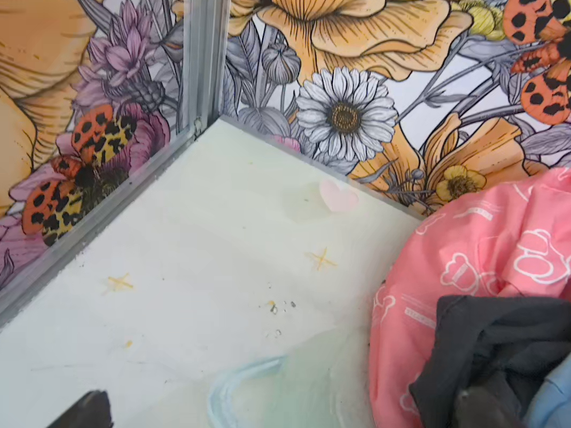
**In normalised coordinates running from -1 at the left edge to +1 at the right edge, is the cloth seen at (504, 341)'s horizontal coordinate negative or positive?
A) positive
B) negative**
A) positive

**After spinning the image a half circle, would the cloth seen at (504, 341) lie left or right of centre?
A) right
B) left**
B) left

